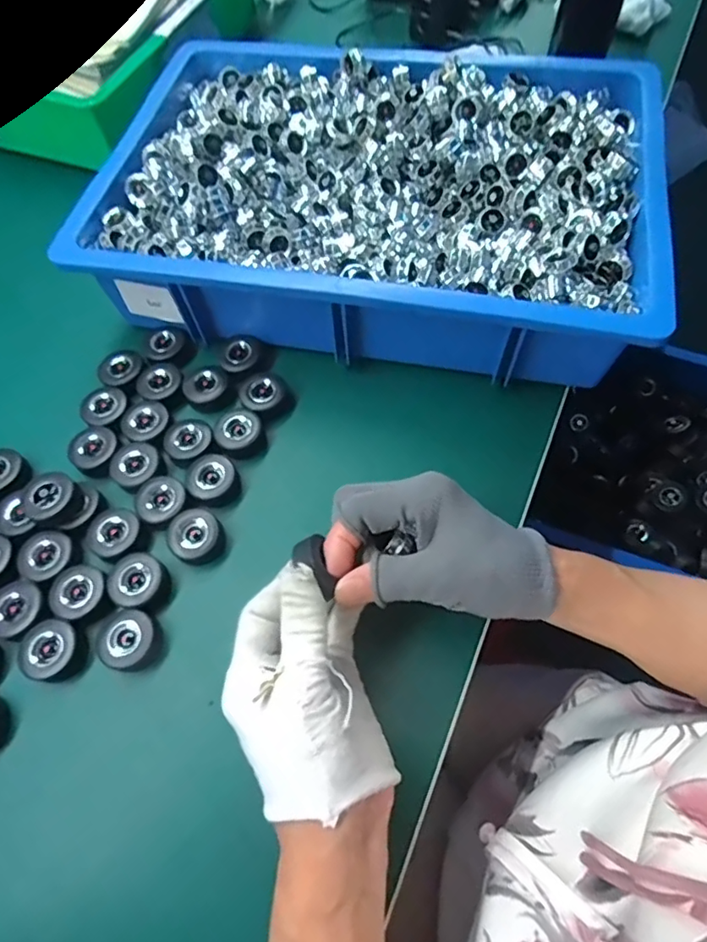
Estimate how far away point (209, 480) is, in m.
0.402
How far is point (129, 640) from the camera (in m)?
0.348
